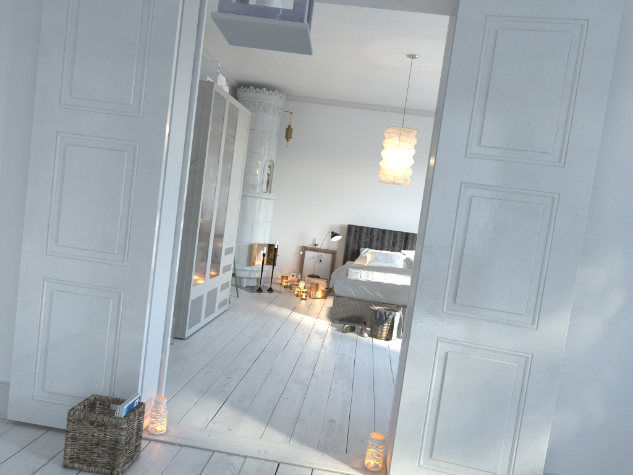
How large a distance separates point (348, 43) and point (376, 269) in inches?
109

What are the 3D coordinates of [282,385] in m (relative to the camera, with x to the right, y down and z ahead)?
(-0.24, 0.98, 3.89)

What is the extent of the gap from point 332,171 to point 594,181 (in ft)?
19.1

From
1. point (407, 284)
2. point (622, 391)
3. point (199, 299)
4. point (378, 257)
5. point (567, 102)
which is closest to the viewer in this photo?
point (567, 102)

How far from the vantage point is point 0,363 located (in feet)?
9.34

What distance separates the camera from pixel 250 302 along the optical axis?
664 cm

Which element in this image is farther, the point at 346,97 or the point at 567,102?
the point at 346,97

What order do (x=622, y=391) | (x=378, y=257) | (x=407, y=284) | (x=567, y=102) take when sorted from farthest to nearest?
(x=378, y=257), (x=407, y=284), (x=622, y=391), (x=567, y=102)

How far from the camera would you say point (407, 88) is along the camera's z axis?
6.65 metres

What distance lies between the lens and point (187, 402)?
11.0 ft

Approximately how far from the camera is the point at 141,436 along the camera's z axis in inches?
103

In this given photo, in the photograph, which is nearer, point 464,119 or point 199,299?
point 464,119

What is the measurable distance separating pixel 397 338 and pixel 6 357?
12.5 ft

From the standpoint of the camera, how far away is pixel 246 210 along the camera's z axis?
24.8ft

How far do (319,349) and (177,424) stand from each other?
211cm

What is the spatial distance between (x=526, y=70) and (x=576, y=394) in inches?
59.3

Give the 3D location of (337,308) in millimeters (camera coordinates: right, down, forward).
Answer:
(237, 682, 6094)

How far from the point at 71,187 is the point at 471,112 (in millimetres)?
1921

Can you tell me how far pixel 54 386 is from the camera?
8.99 feet

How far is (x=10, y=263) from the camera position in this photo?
2804 mm

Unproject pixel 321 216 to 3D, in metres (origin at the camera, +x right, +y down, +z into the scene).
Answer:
(0.07, -0.46, 8.24)

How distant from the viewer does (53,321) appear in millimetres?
2716

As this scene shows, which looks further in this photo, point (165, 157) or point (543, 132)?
point (165, 157)
